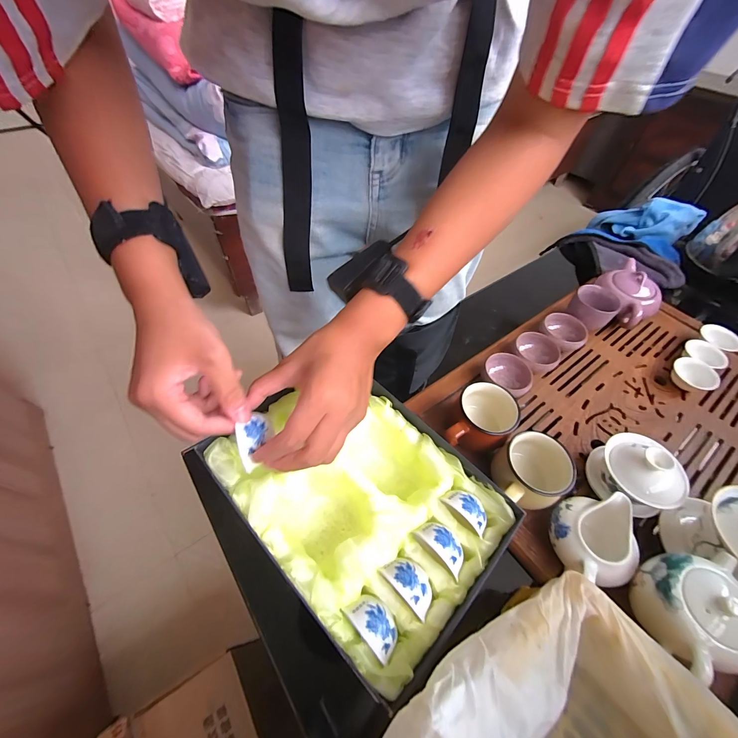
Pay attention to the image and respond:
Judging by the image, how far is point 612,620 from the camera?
230 mm

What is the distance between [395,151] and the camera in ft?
1.19

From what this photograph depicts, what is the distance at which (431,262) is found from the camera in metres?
0.28

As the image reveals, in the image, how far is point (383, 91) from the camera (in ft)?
0.96

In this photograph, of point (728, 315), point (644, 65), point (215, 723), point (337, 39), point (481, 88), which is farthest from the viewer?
point (728, 315)

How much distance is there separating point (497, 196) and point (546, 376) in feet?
1.03

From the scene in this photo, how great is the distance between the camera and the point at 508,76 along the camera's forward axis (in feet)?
1.04

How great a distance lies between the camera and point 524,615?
231mm

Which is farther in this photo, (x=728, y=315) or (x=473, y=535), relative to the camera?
(x=728, y=315)

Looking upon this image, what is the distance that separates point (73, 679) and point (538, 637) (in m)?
0.87

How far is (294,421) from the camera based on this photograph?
23.9cm

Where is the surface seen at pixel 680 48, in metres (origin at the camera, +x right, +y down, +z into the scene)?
(0.171, -0.176, 0.181)

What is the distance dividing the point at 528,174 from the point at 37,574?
3.420ft

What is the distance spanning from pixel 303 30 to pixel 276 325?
0.32 meters

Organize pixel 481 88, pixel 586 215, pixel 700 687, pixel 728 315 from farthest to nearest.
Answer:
pixel 586 215 > pixel 728 315 > pixel 481 88 > pixel 700 687

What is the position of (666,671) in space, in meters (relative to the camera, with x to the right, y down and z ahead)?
(0.198, 0.201, 0.220)

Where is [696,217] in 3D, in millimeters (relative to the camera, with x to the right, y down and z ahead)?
(714, -329, 717)

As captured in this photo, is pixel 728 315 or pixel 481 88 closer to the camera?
pixel 481 88

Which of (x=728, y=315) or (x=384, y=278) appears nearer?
(x=384, y=278)

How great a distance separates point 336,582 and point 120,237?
309 mm

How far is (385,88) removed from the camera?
0.958ft

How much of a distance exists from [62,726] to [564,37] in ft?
3.50

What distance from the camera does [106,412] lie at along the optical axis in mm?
1264
